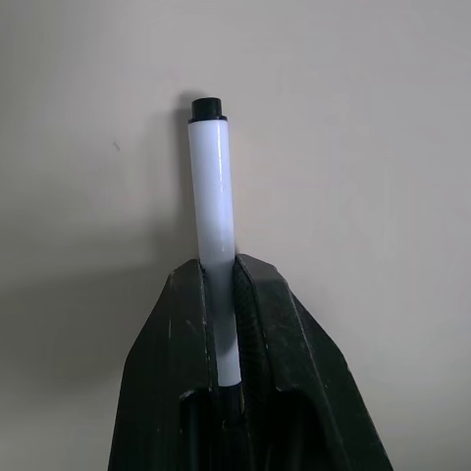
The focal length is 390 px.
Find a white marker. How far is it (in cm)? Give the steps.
Position in the image: (207, 123)
Edges: (206, 98), (223, 386)
Size in pixels = sqrt((223 - 206)^2 + (386 - 98)^2) = 289 px
Actual size ≈ 7.2 cm
Distance from the camera = focal length * actual size / size in pixels = 390 * 7.2 / 289 = 9.7 cm
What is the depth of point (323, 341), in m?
0.066
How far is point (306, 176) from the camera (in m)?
0.095
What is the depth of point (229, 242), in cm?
9.6
